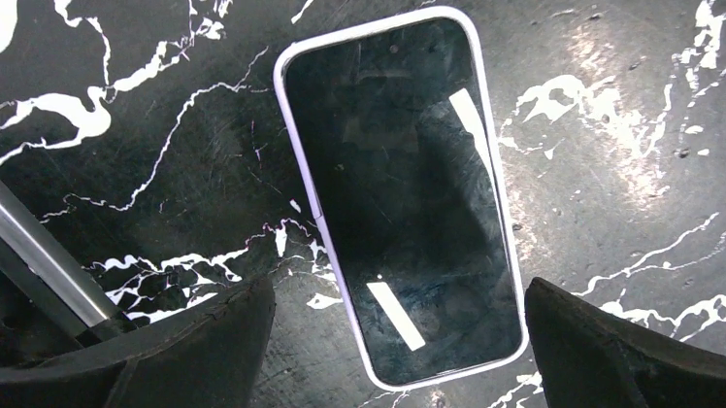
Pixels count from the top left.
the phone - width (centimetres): 7.5
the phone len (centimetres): 15.1
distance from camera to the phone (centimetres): 15.3
